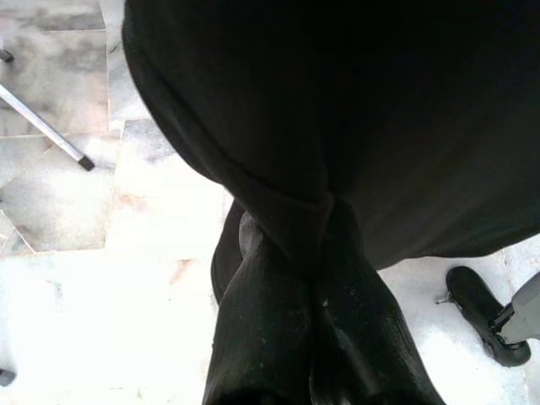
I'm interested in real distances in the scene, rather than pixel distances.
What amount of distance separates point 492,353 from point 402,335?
720 millimetres

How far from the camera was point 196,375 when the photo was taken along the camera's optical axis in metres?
0.645

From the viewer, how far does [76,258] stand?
735mm

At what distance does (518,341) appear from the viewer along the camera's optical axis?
553 millimetres

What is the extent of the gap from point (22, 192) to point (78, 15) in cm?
53.9

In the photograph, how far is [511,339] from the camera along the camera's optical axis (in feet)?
1.849

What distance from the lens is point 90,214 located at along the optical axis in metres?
0.764

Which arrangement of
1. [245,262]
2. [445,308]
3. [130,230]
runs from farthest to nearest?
[130,230] → [445,308] → [245,262]

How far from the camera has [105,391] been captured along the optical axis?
2.131 ft

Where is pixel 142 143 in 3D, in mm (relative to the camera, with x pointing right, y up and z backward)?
(-314, 154, -810)

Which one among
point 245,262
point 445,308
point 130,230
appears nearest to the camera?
point 245,262

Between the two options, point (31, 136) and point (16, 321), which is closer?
point (16, 321)

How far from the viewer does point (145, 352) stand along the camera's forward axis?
66.4 centimetres

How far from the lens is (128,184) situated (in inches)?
30.68

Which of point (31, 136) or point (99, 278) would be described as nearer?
point (99, 278)

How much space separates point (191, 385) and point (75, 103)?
2.422ft

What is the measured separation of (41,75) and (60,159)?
0.899ft

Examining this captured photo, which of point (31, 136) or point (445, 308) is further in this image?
point (31, 136)

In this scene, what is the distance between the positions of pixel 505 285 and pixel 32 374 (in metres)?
0.958

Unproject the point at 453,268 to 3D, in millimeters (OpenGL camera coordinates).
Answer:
(359, -123, -663)

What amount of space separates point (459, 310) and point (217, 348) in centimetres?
71.4

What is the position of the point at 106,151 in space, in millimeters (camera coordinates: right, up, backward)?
(-401, 134, -811)

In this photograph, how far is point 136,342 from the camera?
26.43 inches
